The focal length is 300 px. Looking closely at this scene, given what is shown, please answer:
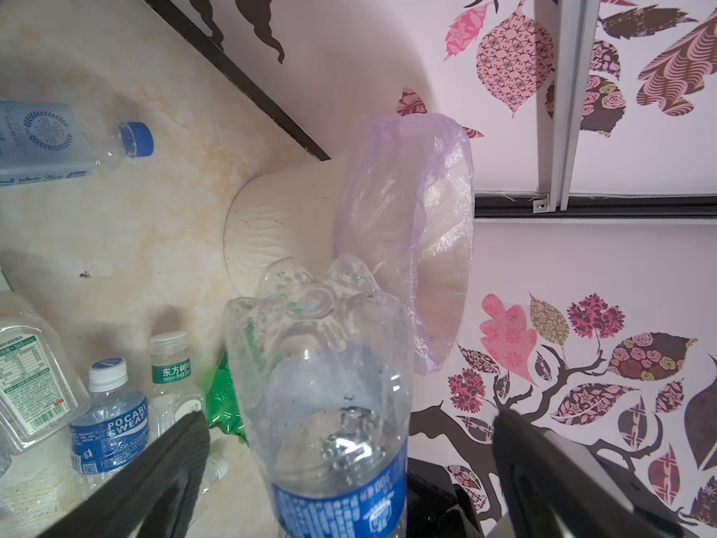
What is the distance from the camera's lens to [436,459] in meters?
0.69

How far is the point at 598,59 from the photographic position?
1.185 feet

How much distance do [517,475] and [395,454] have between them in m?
0.03

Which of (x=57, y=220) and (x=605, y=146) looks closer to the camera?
(x=57, y=220)

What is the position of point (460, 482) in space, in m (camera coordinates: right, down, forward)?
(0.213, 0.417, 0.662)

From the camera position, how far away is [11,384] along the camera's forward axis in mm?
226

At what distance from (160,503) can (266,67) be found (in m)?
0.52

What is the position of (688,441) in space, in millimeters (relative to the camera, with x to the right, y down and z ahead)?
(535, 262, 522)

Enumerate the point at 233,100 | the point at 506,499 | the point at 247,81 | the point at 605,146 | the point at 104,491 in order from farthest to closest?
1. the point at 605,146
2. the point at 247,81
3. the point at 233,100
4. the point at 506,499
5. the point at 104,491

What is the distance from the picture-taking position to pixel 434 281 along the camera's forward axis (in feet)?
1.66

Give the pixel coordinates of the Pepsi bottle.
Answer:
(322, 374)

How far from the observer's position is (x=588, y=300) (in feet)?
2.05

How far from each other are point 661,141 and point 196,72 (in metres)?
0.67

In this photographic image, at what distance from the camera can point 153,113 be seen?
13.47 inches

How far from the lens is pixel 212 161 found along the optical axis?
0.41 meters

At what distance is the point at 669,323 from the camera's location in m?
0.56

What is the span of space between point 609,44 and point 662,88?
4.09 inches

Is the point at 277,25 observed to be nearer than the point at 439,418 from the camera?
Yes
